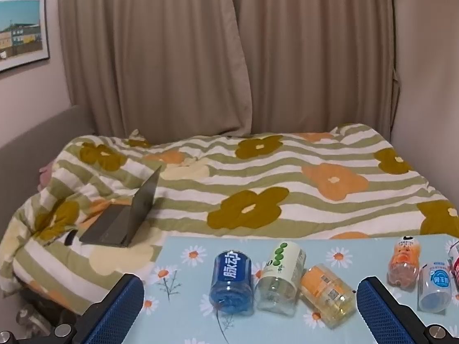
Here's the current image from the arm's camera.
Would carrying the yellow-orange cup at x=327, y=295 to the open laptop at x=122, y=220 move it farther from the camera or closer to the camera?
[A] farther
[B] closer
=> [A]
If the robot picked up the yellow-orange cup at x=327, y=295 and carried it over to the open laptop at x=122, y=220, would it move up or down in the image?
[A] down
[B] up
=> [B]
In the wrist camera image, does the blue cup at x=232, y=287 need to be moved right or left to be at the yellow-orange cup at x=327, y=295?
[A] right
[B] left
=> [A]
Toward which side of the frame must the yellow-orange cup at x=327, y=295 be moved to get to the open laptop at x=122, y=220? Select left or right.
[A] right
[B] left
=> [B]
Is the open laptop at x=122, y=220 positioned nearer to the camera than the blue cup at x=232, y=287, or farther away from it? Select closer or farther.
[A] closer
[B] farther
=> [B]
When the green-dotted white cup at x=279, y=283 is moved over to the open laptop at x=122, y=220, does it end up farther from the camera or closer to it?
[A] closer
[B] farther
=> [B]
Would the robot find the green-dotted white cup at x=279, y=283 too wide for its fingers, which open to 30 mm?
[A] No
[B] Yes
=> [B]
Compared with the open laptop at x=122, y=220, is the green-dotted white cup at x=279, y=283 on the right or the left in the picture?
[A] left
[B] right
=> [B]
